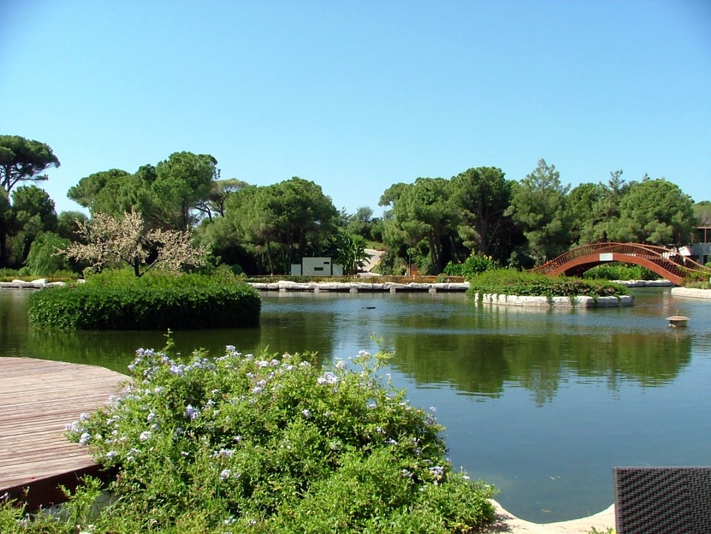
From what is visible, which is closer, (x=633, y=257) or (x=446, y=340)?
(x=446, y=340)

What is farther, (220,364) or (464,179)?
(464,179)

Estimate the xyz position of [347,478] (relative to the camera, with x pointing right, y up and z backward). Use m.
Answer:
(-0.05, -1.27, -4.08)

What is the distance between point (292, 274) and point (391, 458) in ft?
140

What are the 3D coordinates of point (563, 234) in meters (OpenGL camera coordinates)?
(14.23, 2.21, -46.47)

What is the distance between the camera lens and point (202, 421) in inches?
187

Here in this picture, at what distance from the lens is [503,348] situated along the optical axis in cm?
1375

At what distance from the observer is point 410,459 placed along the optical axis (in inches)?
179

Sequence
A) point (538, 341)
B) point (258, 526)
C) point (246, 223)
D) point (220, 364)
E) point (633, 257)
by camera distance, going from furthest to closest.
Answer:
point (246, 223) > point (633, 257) > point (538, 341) > point (220, 364) > point (258, 526)

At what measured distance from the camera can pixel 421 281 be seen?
41250 mm

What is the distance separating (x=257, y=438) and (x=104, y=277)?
15.6m

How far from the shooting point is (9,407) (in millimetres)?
5953

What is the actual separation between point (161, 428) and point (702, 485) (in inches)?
131

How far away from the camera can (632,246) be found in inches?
1446

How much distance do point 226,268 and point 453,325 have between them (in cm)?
2432

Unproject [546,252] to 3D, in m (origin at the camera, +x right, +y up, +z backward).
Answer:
(13.02, 0.97, -46.22)

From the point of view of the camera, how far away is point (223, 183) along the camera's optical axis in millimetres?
64000

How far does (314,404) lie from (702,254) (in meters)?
57.8

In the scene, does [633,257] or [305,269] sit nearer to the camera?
[633,257]

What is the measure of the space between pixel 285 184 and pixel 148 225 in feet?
30.8

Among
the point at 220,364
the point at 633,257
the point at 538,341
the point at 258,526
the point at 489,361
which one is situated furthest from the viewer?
the point at 633,257

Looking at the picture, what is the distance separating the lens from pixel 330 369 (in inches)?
267

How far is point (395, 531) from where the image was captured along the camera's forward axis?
3.66 m
